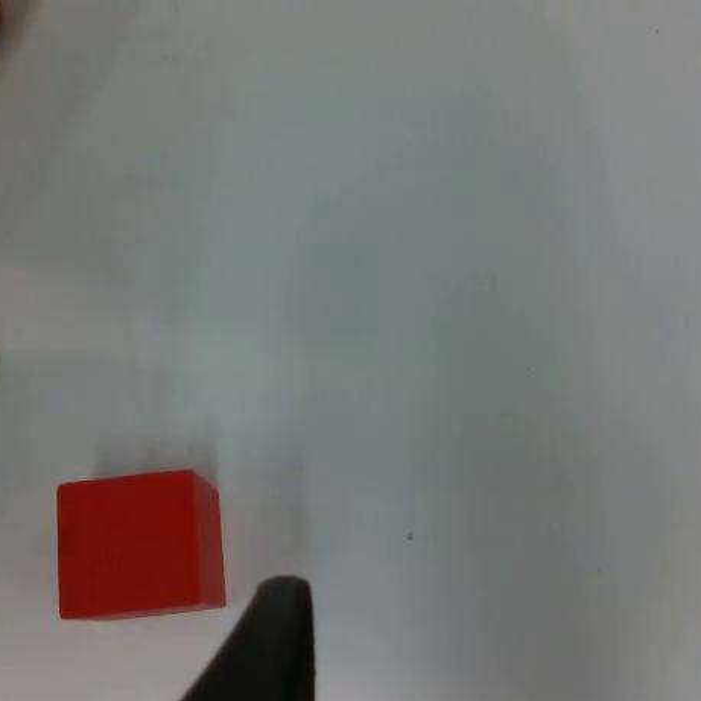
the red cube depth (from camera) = 33 centimeters
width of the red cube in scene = 6 centimeters
